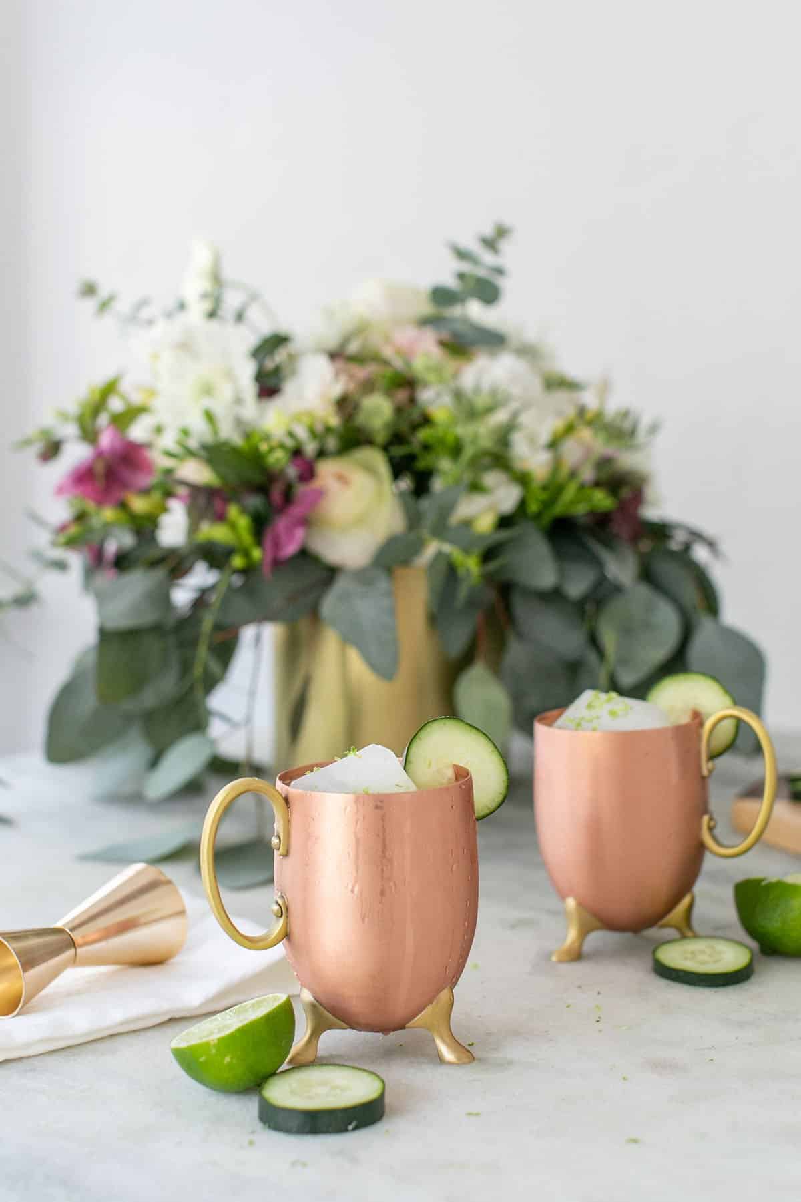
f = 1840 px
[request] depth from camera for the copper mug at x=367, y=902
Measure in centimetres.
[reply] 73.9
[request] Compute the norm of the vector from the lime wedge at x=238, y=1044 to the gold vase at x=352, y=688. Measure in centimetres.
[reply] 46.0
[request] Tell me by how much the gold vase at x=352, y=688 is farther from the camera than the lime wedge at x=238, y=1044. Measure in centimetres.
[reply] 44.3
